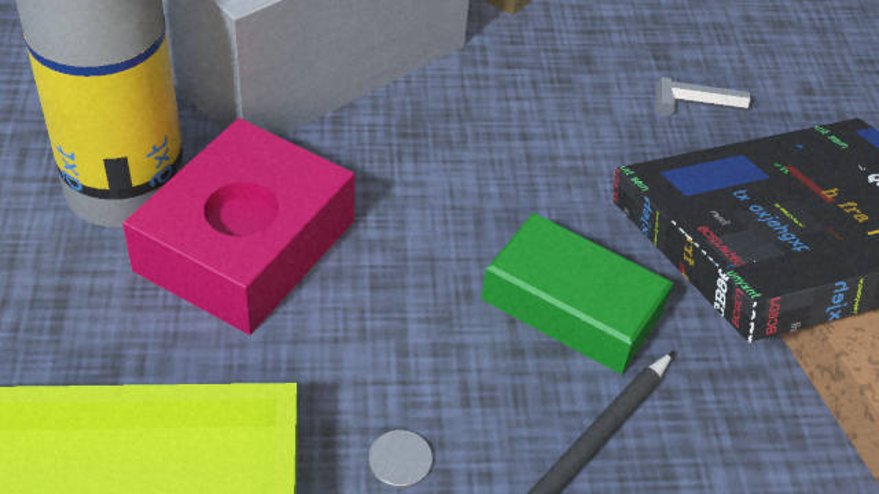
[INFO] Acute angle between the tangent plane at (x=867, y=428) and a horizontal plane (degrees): 90
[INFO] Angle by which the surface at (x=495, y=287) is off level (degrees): 90
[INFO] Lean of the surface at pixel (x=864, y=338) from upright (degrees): 90
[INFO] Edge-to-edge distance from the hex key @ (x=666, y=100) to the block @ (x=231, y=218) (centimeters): 14.2
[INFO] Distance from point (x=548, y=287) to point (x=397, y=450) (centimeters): 7.7
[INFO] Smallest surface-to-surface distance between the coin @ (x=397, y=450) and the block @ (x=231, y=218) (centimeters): 6.1
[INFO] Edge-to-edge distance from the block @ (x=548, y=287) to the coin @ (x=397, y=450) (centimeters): 6.1
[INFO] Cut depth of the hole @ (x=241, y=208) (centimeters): 0.8
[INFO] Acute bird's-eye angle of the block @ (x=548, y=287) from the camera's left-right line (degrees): 33
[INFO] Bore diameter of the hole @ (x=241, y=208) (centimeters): 2.6
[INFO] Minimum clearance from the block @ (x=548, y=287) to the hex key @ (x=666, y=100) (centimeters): 9.7
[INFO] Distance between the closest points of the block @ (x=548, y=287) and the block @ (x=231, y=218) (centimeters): 5.9
